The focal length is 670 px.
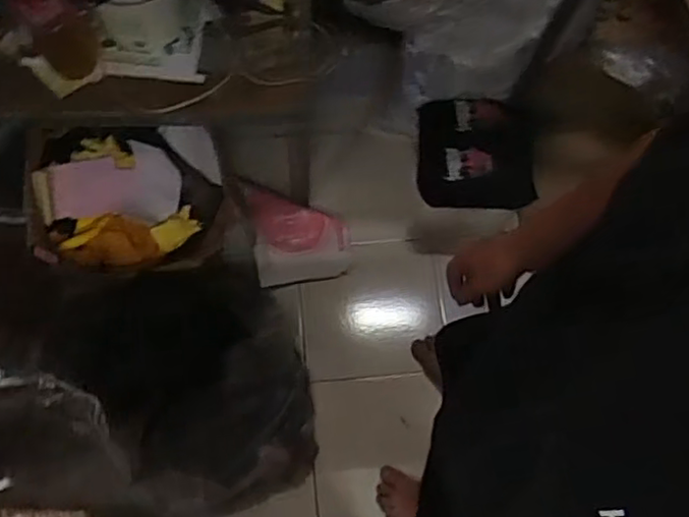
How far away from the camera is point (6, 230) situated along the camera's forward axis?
1.46 meters

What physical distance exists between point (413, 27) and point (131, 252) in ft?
2.38

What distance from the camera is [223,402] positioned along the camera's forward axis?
1261mm

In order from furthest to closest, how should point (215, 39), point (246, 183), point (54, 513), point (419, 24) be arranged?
point (246, 183) > point (419, 24) > point (215, 39) > point (54, 513)

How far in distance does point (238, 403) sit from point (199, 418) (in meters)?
0.08

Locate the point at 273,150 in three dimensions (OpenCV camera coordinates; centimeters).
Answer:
(-17.1, -26.0, 160.5)

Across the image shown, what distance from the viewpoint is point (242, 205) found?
1422 millimetres

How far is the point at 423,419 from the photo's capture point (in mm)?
1337

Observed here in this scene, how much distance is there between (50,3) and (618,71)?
1.15 meters

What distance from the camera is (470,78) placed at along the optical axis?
1385 mm

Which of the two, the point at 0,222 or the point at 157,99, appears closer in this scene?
the point at 157,99

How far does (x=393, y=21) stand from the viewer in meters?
1.32

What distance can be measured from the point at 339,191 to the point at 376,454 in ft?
1.92

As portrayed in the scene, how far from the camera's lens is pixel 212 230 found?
1.36 meters

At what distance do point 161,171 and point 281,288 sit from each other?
0.37 m

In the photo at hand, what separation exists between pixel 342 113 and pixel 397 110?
130 millimetres

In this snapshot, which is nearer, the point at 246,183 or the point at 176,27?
the point at 176,27

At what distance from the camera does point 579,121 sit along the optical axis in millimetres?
1635

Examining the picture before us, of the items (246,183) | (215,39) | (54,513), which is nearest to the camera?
(54,513)

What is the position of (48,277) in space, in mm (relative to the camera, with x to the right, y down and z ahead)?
(-596, 38, 1349)

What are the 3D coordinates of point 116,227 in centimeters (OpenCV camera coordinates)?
(-45.0, -6.1, 132.3)

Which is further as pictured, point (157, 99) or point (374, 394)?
point (374, 394)

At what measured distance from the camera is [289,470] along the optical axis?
1305 millimetres
